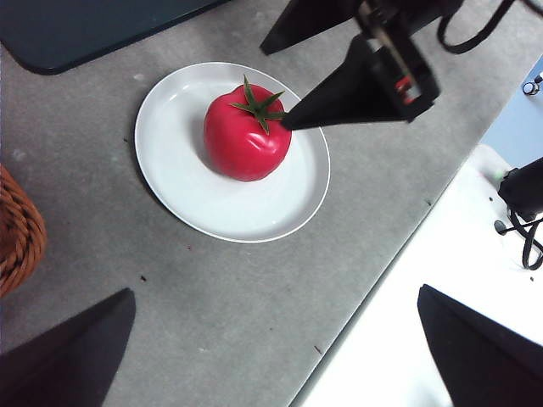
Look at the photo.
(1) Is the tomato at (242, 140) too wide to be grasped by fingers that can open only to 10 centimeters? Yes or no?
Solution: No.
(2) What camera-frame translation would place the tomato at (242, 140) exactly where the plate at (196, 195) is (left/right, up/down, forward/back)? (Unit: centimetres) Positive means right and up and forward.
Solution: -4.4, -4.4, +3.0
